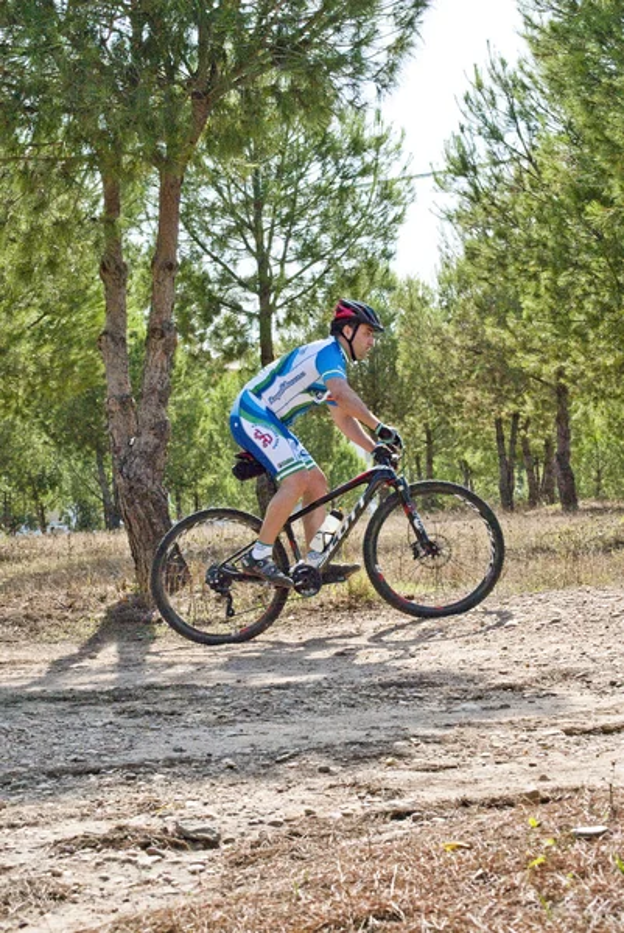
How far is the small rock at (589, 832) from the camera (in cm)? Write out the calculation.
Edges: (571, 833), (608, 830)
Actual size ≈ 9.4 cm
Apparent size = √((608 − 571)² + (833 − 830)²) = 37 px
Focal length ≈ 1100 px
Distance = focal length × actual size ÷ apparent size = 1100 × 9.4 ÷ 37 = 279.5 cm
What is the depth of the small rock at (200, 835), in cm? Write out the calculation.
Edges: (175, 832), (221, 839)
Actual size ≈ 12.9 cm
Apparent size = √((221 − 175)² + (839 − 832)²) = 47 px
Distance = focal length × actual size ÷ apparent size = 1100 × 12.9 ÷ 47 = 301.9 cm
